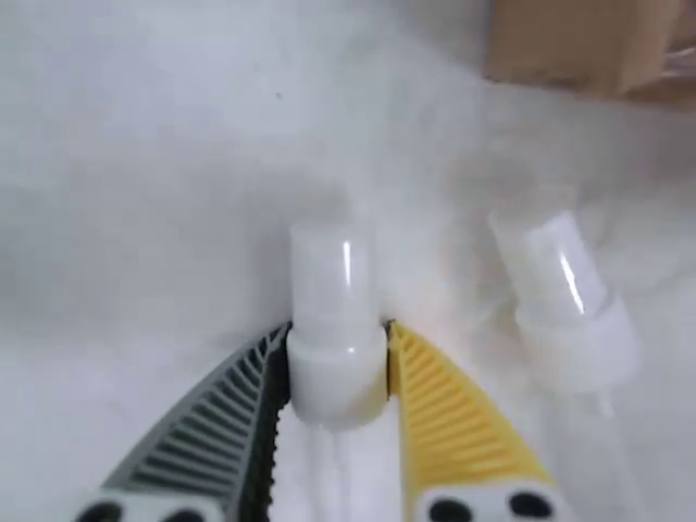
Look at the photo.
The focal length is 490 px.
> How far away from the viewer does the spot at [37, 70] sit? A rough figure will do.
10 cm
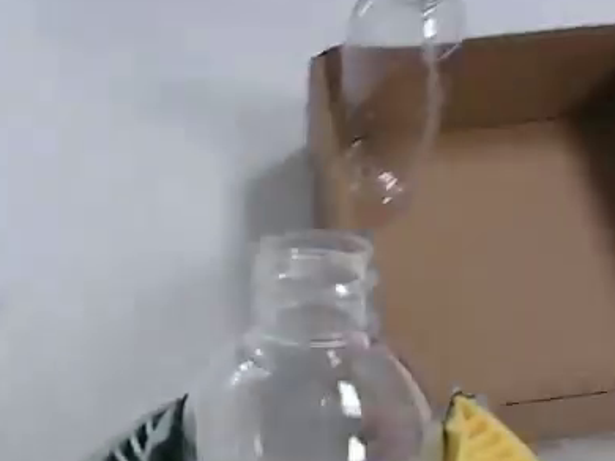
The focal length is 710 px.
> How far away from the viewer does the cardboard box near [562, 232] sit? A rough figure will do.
31 cm
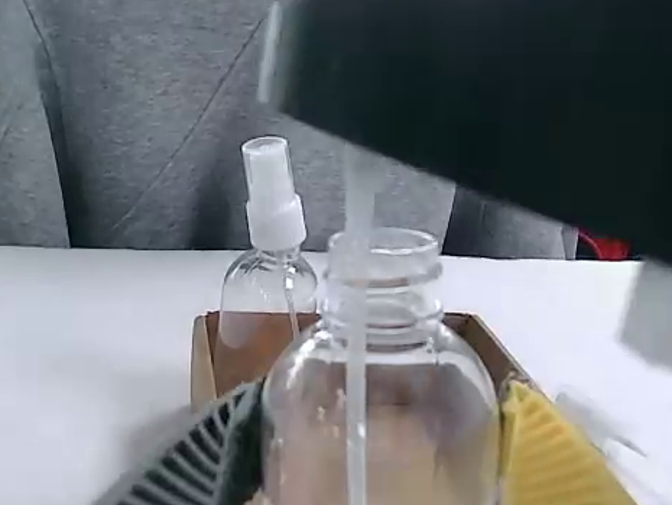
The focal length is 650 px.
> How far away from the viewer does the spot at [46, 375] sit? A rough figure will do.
34 cm
